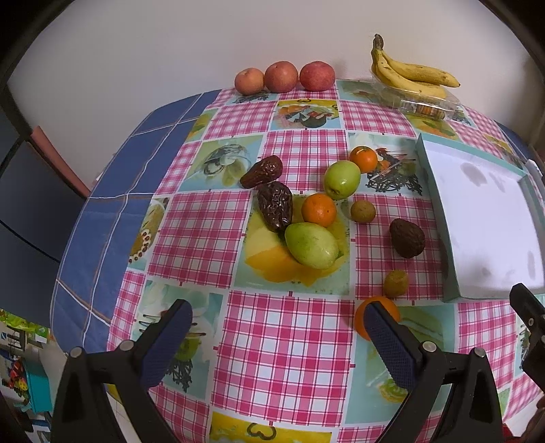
From the lens, the checked tablecloth at 279,327 is about 179 mm away.
Looking at the dark avocado at 407,238 and the spot at 264,215, the one further back is the spot at 264,215.
The estimated depth of the spot at 215,343 from the camera is 179 mm.
The straight-line distance between the dark avocado at 407,238 and the checked tablecloth at 279,327 is 145 mm.
Measured from the camera, the spot at 219,413 is 142 mm away.
The 3D distance between the spot at 219,413 and the spot at 134,125 comes to 855 mm.
